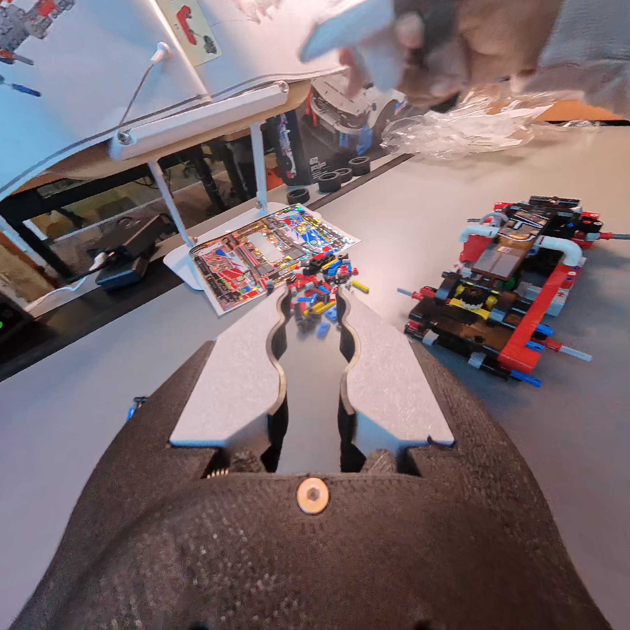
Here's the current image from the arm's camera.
[request] What's the range from the camera to the spot at (192, 62)?
Options: 5.7 inches | 10.5 inches
[reply] 10.5 inches
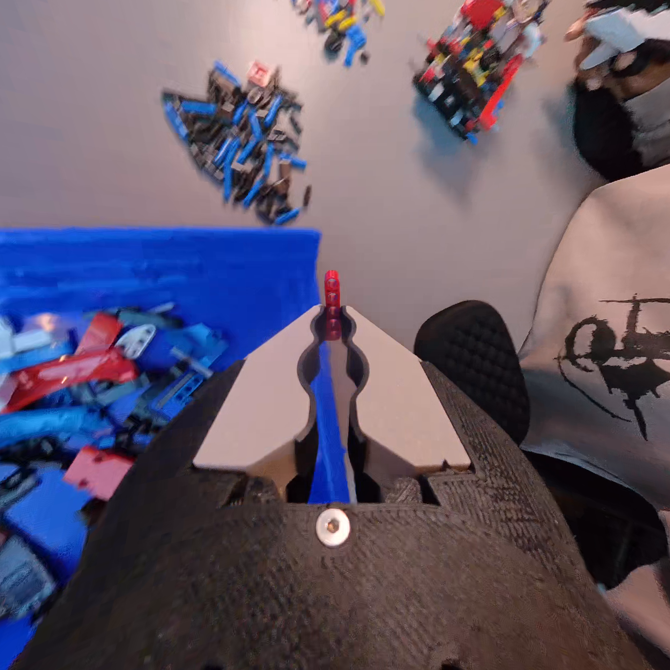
[request] What's the range from the camera to the spot at (609, 401)?
Options: 5.1 inches | 10.7 inches
[reply] 10.7 inches
